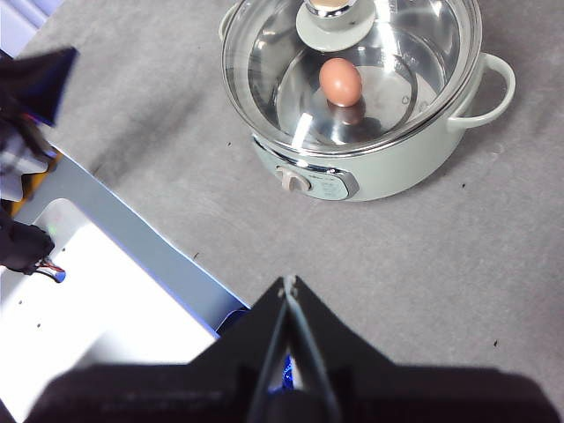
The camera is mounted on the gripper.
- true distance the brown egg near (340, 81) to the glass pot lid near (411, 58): 10.0 cm
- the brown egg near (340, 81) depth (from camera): 40.4 cm
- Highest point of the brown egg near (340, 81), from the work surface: 11.5 cm
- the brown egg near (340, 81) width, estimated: 4.3 cm
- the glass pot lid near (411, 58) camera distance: 44.3 cm
